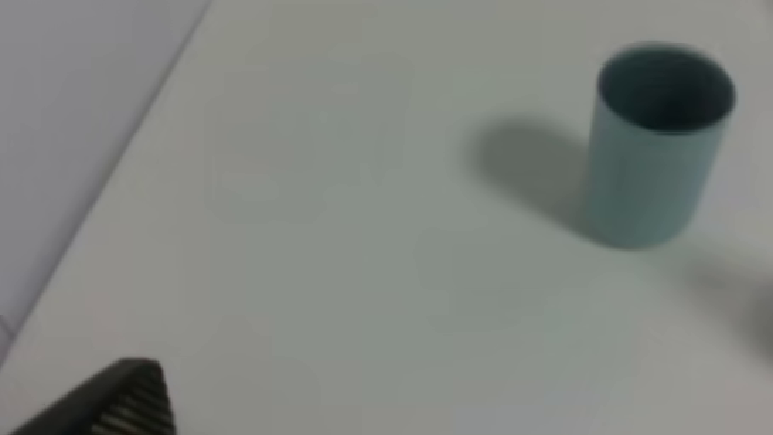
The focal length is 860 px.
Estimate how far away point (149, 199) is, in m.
0.534
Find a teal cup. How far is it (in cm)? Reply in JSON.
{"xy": [659, 152], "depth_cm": 43.3}
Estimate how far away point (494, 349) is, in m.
0.456
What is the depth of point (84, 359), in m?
0.449
